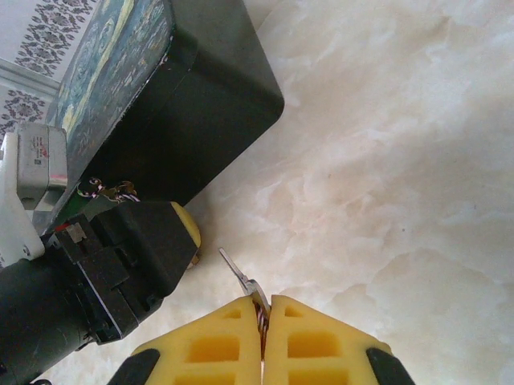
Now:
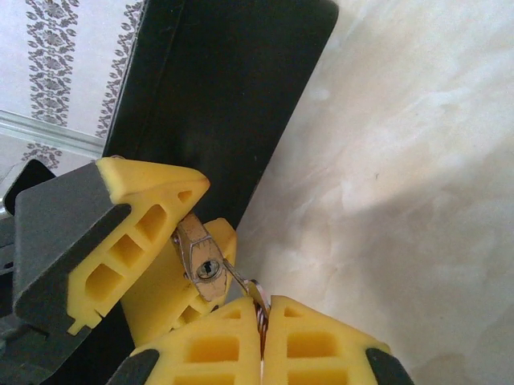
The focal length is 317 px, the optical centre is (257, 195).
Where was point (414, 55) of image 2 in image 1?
[364, 98]
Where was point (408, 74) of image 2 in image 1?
[358, 109]
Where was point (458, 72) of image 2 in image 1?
[388, 121]
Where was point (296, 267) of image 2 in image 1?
[264, 229]
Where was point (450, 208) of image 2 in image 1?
[371, 205]
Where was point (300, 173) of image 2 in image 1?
[271, 160]
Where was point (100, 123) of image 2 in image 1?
[23, 50]
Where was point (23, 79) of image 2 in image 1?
out of view
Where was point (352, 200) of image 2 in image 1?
[310, 188]
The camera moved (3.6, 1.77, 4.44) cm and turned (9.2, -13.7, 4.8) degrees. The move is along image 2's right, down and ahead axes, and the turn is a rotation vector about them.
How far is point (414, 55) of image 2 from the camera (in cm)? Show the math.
Same point in image 1: (364, 98)
Lens distortion: small
Corrected for the turn = (364, 98) rotated by (-9.2, 13.7, -4.8) degrees = (444, 131)
Disparity in y = 131 - 55 = 76 px
Pixels from centre = 131 - 195 = -64 px
Depth = (focal length × move down - pixels from centre × move ahead) / disparity = (317 × 1.77 - (-64) × 4.44) / 76 = (561.09 - (-284.16)) / 76 = 845.25 / 76 = 11.1 cm
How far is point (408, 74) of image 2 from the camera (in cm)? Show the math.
Same point in image 1: (358, 109)
Lens distortion: small
Corrected for the turn = (358, 109) rotated by (-9.2, 13.7, -4.8) degrees = (439, 144)
Disparity in y = 144 - 74 = 70 px
Pixels from centre = 144 - 195 = -51 px
Depth = (focal length × move down - pixels from centre × move ahead) / disparity = (317 × 1.77 - (-51) × 4.44) / 70 = (561.09 - (-226.44)) / 70 = 787.53 / 70 = 11.3 cm
